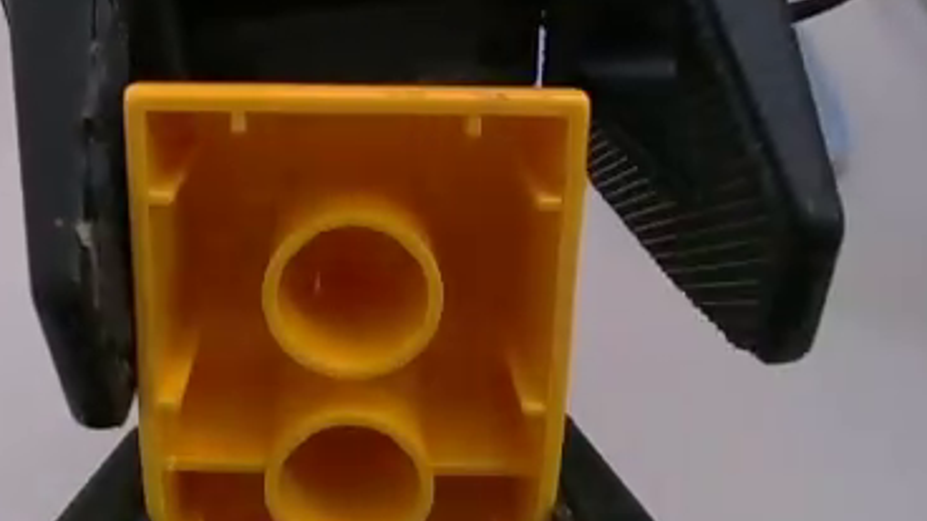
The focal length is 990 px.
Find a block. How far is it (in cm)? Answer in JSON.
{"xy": [351, 388], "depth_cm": 7.9}
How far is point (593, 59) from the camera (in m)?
0.114
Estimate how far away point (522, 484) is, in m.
0.079
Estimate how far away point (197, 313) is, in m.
0.080
